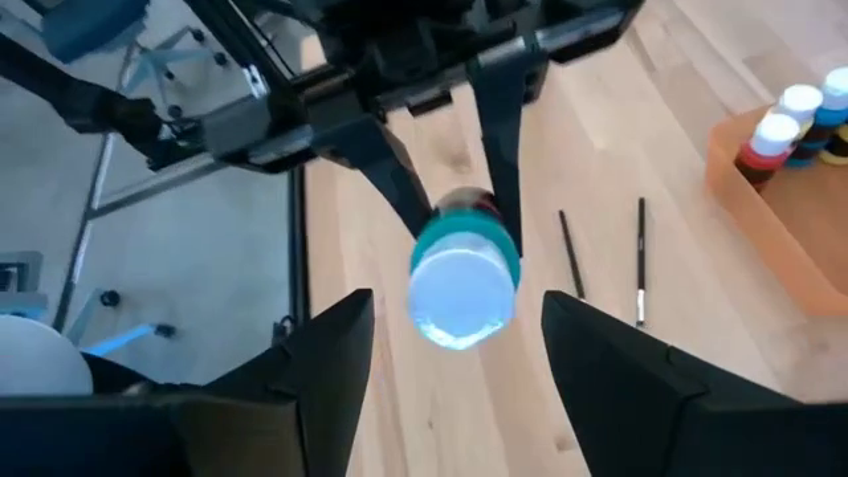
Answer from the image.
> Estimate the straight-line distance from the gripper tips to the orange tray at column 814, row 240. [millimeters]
445 mm
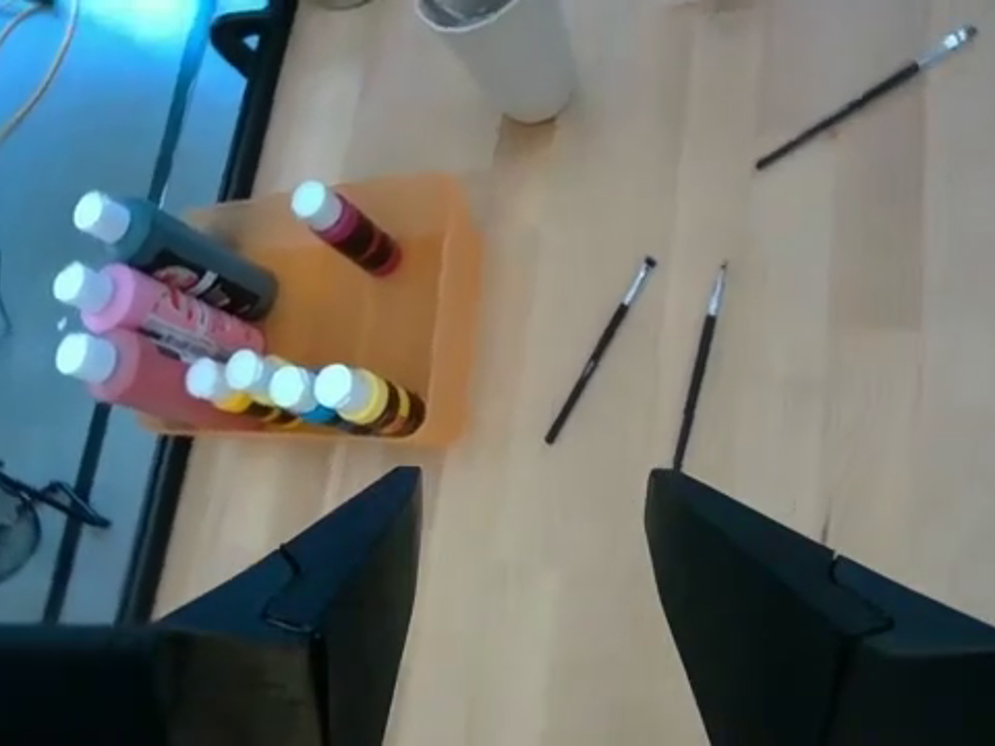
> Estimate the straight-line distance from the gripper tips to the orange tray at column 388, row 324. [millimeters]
419 mm
